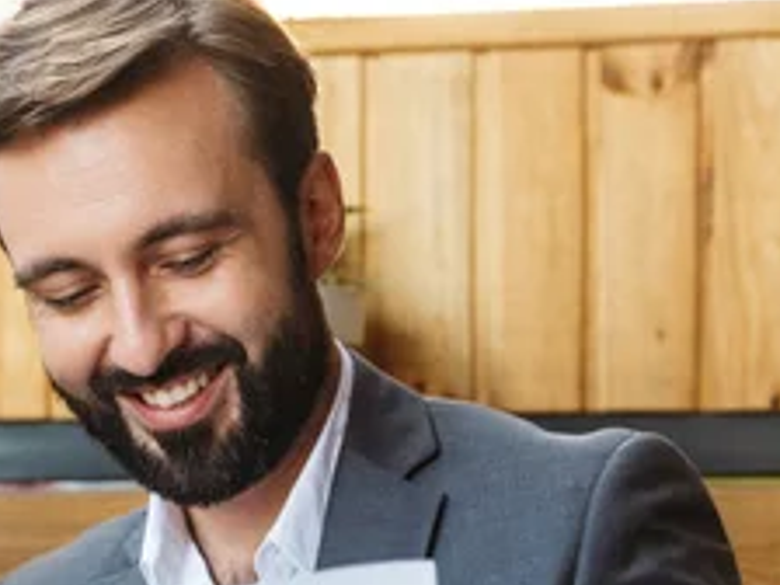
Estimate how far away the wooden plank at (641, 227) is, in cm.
242.2
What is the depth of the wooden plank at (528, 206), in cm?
246.3
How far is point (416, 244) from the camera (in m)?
2.50
